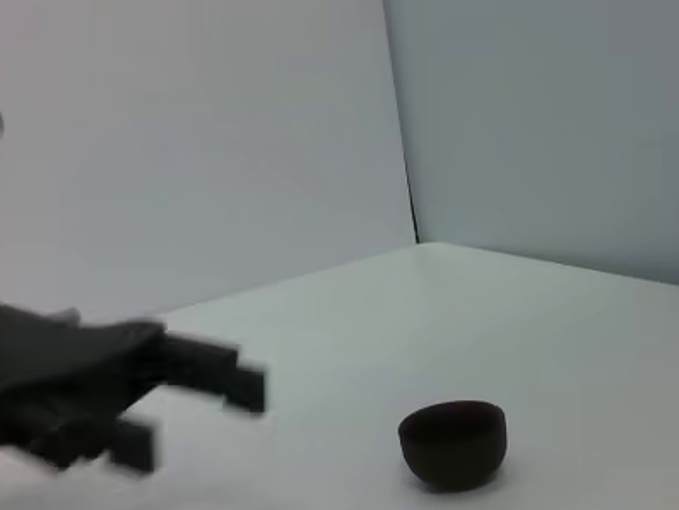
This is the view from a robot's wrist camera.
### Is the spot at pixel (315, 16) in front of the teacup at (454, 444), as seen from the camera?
No.

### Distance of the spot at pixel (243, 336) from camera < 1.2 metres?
Yes.

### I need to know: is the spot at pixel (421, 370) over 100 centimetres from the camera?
No.

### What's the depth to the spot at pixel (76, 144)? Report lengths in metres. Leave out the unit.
0.845

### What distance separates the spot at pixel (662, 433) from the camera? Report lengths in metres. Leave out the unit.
0.500

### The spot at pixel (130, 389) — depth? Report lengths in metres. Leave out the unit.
0.437

